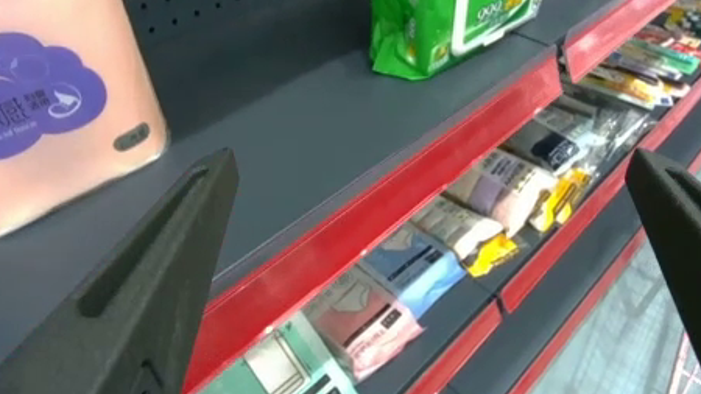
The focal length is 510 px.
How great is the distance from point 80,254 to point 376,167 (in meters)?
0.199

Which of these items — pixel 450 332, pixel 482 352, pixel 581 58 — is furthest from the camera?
pixel 482 352

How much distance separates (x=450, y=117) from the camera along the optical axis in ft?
1.294

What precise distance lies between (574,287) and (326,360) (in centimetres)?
77.6

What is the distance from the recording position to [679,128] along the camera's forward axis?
1503mm

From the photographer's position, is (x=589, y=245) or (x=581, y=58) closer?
(x=581, y=58)

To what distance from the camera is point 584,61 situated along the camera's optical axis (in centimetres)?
50.0

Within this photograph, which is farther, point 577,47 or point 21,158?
point 577,47

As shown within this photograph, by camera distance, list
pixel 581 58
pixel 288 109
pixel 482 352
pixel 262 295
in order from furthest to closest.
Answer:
pixel 482 352
pixel 581 58
pixel 288 109
pixel 262 295

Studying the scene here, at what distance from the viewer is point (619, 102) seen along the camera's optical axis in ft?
3.409

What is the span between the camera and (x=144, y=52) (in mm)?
525

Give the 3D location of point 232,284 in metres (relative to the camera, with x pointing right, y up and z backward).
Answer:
(-0.069, -0.052, -0.311)

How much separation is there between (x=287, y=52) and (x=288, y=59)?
0.050 ft

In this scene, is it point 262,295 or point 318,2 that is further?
point 318,2

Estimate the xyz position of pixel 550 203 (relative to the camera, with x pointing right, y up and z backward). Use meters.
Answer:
(0.340, -0.012, -0.835)

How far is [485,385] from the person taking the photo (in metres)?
1.056

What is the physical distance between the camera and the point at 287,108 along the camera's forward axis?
1.422 ft

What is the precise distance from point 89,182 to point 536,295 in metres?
1.042

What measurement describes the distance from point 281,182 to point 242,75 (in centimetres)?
16.4

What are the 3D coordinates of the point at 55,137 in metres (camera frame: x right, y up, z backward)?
(-0.188, 0.038, -0.341)

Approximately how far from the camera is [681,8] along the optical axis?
51.24 inches

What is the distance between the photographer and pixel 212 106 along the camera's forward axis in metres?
0.446

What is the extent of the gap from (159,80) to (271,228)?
0.776 ft
